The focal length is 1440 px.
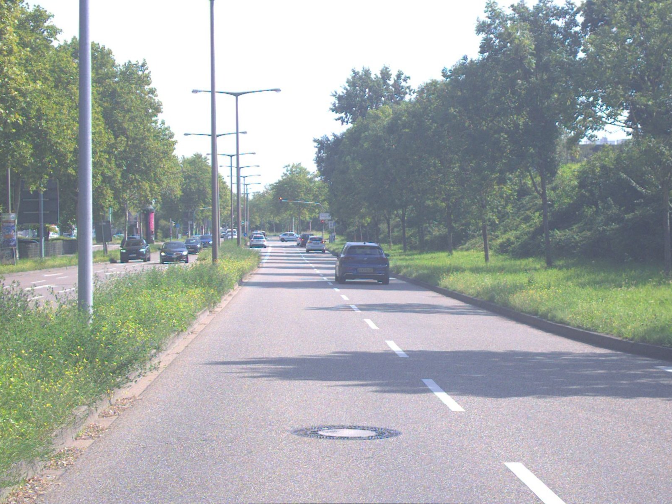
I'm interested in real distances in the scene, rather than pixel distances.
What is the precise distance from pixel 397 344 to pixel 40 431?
12.2 m

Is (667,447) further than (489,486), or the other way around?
(667,447)

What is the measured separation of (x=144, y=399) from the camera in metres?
13.5

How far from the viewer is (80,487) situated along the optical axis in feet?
28.9

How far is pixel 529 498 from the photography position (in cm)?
847

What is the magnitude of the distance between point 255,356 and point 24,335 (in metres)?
5.60

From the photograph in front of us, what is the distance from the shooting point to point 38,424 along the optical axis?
996 centimetres

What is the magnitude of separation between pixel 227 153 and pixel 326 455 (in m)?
41.1

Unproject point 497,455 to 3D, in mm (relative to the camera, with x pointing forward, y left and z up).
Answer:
(10366, -1159, -1452)

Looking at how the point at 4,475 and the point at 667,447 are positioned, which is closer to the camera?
the point at 4,475

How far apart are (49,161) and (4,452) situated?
6819cm

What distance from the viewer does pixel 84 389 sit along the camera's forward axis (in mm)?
10514

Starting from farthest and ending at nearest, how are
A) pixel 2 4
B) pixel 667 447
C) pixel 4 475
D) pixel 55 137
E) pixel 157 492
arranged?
pixel 55 137 → pixel 2 4 → pixel 667 447 → pixel 157 492 → pixel 4 475

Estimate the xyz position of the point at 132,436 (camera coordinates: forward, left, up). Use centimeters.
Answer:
(1100, 155, -140)

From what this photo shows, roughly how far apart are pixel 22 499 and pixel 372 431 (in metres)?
3.91

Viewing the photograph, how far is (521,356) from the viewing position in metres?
19.4

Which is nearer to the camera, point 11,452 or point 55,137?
point 11,452

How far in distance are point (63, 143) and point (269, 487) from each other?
2200 inches

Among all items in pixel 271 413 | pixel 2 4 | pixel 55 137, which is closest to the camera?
pixel 271 413

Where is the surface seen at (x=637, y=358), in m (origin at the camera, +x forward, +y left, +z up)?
(19.61, -4.11, -1.44)

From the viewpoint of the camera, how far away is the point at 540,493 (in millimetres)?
8688

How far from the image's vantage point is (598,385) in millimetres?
15528

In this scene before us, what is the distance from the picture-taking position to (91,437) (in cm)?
1069
